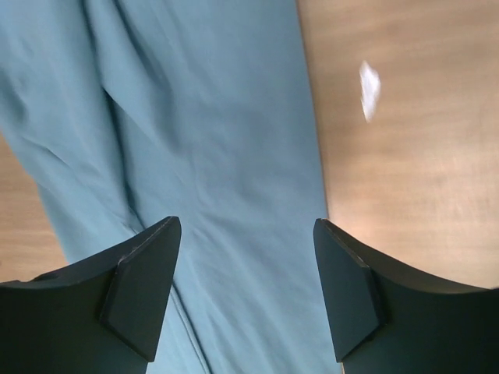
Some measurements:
Moving forward 200 millimeters along where it's aimed, does the hand stay short of the blue cloth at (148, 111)? Answer yes or no.

no

L/R offset to the blue cloth from the tips?

77 millimeters left.

